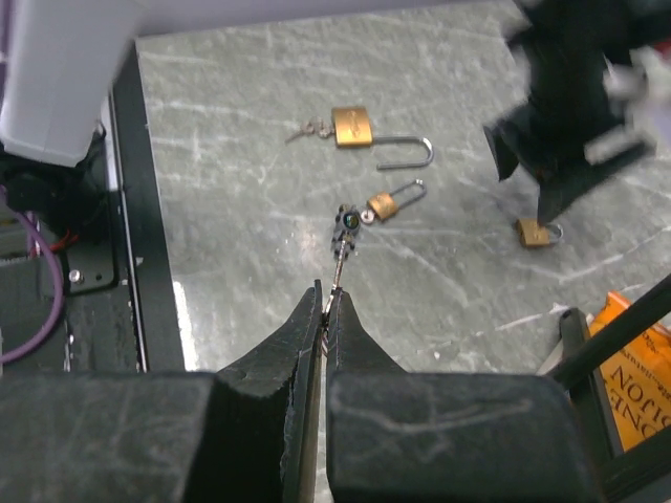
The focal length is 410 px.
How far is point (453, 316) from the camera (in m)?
0.461
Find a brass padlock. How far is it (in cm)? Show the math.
Position in the image: (352, 126)
Edge pixels: (335, 128), (370, 125)
Size in the image = √((370 − 335)² + (128 − 125)²) = 35 px
True size ≈ 4.6 cm
Depth = focal length × true size ÷ size in the image = 410 × 4.6 ÷ 35 = 53.9 cm
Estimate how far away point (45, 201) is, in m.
0.368
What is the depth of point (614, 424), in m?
0.267
